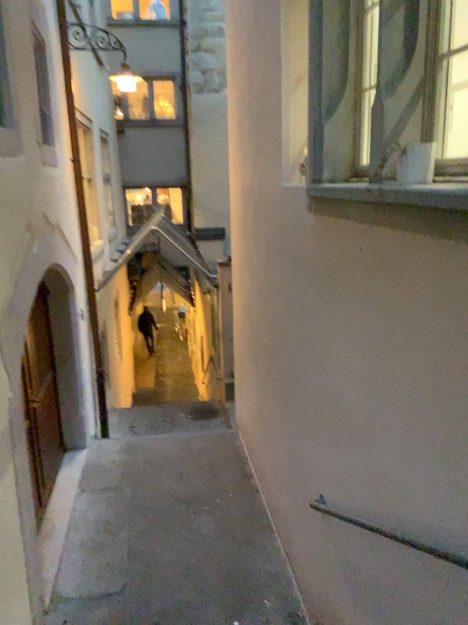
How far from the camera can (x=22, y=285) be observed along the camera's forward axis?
297 centimetres

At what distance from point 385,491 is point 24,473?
1.96 metres

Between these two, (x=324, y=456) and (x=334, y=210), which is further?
(x=324, y=456)

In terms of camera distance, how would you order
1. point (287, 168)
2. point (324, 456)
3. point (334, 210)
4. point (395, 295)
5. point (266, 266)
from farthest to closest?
point (266, 266) → point (287, 168) → point (324, 456) → point (334, 210) → point (395, 295)

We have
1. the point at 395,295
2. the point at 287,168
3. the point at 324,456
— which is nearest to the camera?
the point at 395,295

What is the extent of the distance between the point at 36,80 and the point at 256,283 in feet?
7.57

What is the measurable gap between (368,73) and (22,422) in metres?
2.61

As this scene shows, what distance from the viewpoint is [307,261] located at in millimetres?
2971

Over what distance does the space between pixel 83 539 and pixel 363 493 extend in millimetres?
2826

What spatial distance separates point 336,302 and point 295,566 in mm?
2147

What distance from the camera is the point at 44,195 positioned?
151 inches

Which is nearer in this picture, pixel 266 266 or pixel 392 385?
pixel 392 385

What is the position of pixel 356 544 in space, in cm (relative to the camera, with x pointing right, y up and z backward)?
(58, -112, -243)

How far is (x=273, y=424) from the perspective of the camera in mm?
4199

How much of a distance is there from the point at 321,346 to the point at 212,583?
2.07 m

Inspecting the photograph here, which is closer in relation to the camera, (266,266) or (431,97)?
(431,97)

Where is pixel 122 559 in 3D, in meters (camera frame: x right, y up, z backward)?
(-0.85, -1.94, -3.96)

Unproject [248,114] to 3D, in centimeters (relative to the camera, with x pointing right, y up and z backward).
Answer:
(14, 171, -464)

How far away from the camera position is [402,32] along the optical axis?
1916 mm

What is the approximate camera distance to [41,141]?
153 inches

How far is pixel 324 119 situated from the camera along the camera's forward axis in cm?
269

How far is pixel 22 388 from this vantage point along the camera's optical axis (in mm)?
3020

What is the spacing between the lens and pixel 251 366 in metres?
4.95
